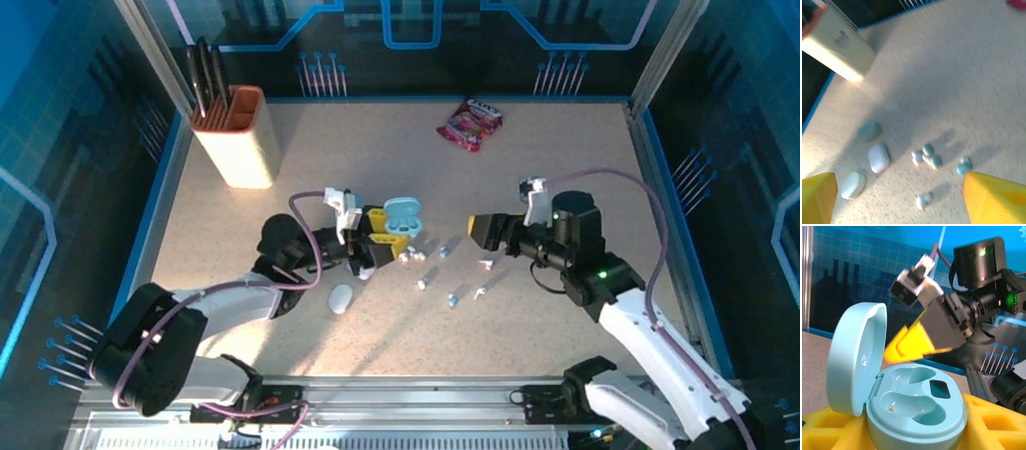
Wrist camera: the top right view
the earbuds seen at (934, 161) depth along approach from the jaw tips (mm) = 170
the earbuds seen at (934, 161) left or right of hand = right
